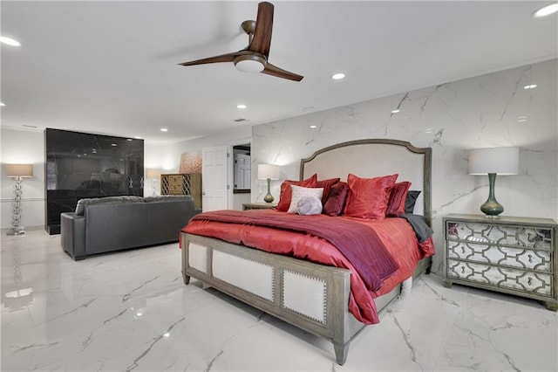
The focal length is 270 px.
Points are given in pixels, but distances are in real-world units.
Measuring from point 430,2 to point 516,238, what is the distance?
224 centimetres

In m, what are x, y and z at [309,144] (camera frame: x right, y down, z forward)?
(0.53, -0.71, 4.57)

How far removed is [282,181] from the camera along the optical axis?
498 cm

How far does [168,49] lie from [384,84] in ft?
8.20

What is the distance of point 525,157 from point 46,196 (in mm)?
8258

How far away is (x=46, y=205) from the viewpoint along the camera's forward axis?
19.2ft

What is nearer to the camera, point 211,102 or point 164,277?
point 164,277

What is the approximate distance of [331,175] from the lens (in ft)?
13.6

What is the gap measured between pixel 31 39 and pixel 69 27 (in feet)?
1.60

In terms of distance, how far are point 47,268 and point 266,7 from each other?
13.3 ft

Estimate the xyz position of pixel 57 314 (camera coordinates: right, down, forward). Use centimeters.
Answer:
(-184, 107, 221)

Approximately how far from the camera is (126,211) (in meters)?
4.23

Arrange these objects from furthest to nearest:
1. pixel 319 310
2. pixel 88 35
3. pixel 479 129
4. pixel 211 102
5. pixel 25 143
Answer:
pixel 25 143 → pixel 211 102 → pixel 479 129 → pixel 88 35 → pixel 319 310

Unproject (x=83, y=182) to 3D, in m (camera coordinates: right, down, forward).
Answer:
(-4.64, -0.07, 6.32)

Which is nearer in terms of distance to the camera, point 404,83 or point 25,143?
point 404,83

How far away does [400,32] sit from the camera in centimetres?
219

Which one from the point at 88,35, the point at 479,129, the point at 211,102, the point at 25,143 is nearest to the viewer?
the point at 88,35

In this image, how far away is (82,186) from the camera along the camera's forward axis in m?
6.31

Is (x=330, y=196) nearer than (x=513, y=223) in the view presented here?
No

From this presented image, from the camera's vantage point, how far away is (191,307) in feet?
7.75

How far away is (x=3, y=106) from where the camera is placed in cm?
433

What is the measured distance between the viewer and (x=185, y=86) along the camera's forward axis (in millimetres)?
3424

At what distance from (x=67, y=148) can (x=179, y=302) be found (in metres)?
5.67
